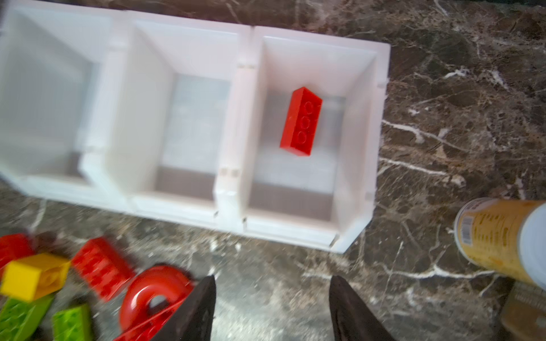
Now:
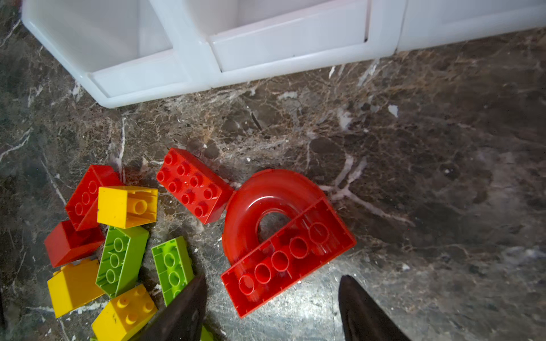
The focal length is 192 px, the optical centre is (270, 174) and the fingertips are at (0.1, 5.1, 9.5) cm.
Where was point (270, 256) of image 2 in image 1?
[149, 329]
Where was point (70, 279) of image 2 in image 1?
out of view
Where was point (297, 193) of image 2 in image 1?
[177, 287]
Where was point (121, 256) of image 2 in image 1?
[21, 320]
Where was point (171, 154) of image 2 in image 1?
[89, 245]
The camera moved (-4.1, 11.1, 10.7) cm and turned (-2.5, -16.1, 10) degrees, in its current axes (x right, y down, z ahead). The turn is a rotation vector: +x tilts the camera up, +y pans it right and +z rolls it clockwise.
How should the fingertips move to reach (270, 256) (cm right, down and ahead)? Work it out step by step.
In image 1: (149, 329)
Lens distortion: small, but non-square pixels can throw off triangulation
Estimated depth ≈ 13.3 cm
Right of the camera ≈ 0.0 cm
Down from the camera ≈ 5.3 cm
Offset = (right, down, depth) − fingertips = (0.0, 5.3, 13.3) − (0.1, 5.1, 9.5) = (-0.1, 0.2, 3.8) cm
Between the fingers? no
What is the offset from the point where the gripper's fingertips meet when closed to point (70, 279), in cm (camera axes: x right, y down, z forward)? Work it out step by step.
In image 1: out of view, so can't triangulate
Estimated depth ≈ 20.0 cm
Right of the camera ≈ -21.0 cm
Down from the camera ≈ 10.2 cm
Offset = (right, down, depth) − fingertips = (-21.0, 10.2, 20.0) − (0.1, 5.1, 9.5) = (-21.1, 5.1, 10.5) cm
Between the fingers? no
